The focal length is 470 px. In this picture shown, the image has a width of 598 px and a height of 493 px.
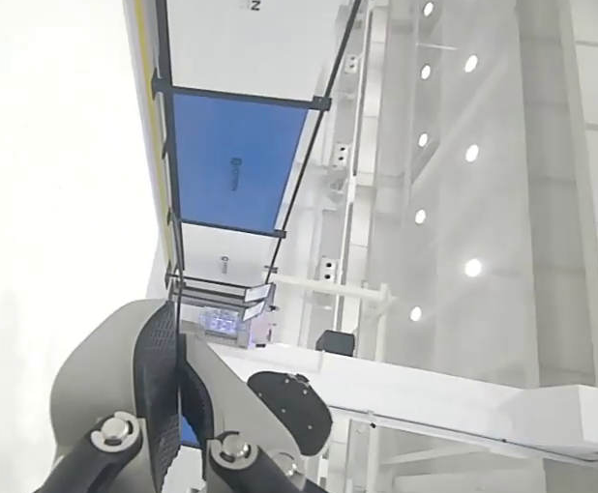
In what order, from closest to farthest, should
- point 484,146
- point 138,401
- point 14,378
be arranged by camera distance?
point 138,401 → point 14,378 → point 484,146

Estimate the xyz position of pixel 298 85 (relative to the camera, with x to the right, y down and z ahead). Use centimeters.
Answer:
(-2.8, -82.2, 257.2)

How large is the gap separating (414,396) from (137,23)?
9.660 feet

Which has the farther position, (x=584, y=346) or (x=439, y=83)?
(x=439, y=83)

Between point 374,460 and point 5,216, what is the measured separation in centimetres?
515.7

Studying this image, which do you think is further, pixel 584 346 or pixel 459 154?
pixel 459 154

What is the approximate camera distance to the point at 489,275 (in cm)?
438.6

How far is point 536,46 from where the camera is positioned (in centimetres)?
488.7

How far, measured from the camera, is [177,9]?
2301mm

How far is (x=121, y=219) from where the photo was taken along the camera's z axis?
21.73 inches

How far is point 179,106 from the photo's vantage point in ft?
8.897

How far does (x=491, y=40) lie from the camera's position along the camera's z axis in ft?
17.592

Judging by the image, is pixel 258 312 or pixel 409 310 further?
pixel 409 310

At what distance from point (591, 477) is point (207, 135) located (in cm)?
322.4

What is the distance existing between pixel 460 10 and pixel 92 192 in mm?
6300

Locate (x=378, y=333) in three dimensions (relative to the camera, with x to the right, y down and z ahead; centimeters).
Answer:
(91.0, 102.6, 549.4)

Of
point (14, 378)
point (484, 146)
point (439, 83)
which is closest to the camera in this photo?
point (14, 378)

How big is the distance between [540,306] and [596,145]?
1.170 meters

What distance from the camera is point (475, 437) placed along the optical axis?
10.680 feet

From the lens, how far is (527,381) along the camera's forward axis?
368.0 cm

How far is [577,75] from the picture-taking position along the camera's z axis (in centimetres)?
415.6

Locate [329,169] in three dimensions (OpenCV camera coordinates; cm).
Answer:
(32.4, -90.8, 597.0)

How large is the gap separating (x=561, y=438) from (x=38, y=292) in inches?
129.87
